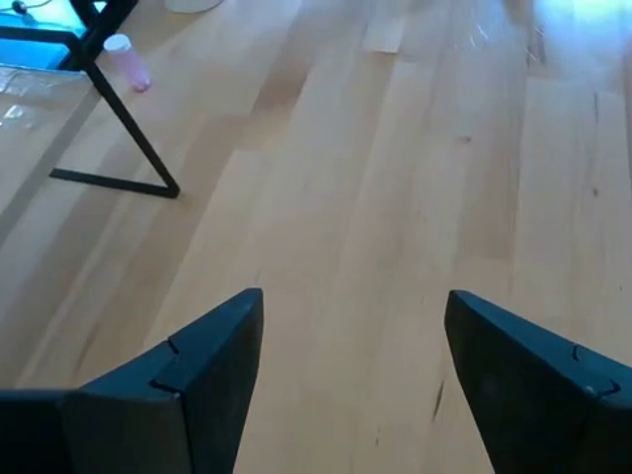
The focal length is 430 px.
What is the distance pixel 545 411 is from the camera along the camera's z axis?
65 millimetres

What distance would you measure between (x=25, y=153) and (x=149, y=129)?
21.8 cm

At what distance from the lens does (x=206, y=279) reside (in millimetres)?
378

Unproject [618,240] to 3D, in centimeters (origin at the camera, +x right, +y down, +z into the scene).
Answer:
(25.3, 0.3, 35.3)

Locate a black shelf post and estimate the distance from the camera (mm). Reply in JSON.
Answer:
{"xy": [123, 119], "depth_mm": 332}

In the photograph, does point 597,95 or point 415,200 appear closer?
point 415,200

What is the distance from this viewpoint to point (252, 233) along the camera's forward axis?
397 millimetres

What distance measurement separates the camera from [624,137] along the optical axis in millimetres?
403

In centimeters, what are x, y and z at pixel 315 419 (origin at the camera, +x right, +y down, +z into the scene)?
(-0.1, 13.4, 31.2)

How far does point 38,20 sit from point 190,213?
0.452 meters

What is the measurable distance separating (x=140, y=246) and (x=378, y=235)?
0.224 metres

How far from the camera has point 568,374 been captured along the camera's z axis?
6.2 centimetres

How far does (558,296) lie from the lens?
0.336m

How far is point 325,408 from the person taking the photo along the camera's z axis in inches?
12.36

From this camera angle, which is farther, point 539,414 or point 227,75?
point 227,75

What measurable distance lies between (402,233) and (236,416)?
310mm

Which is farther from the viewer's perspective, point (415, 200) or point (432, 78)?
point (432, 78)

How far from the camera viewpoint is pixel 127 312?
371 mm
